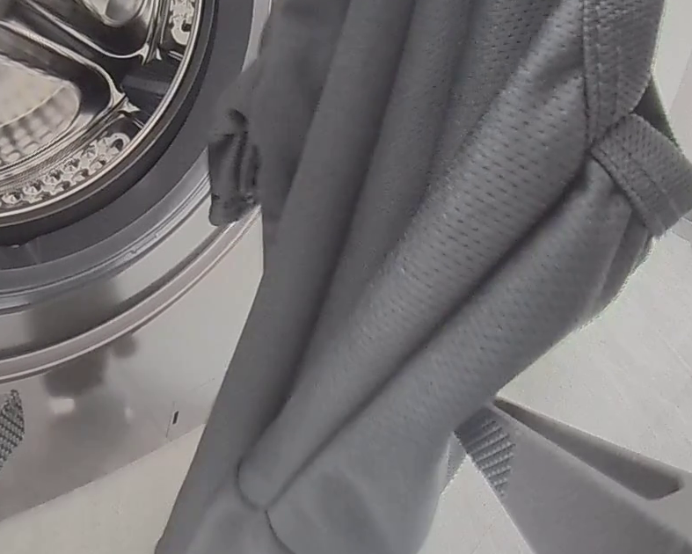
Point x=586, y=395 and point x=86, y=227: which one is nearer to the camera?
Point x=86, y=227.

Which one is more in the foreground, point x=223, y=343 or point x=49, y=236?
Point x=49, y=236.

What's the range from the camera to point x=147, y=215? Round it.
29 centimetres.

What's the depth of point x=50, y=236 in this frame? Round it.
28 centimetres.

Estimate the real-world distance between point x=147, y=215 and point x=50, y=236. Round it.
8 centimetres.

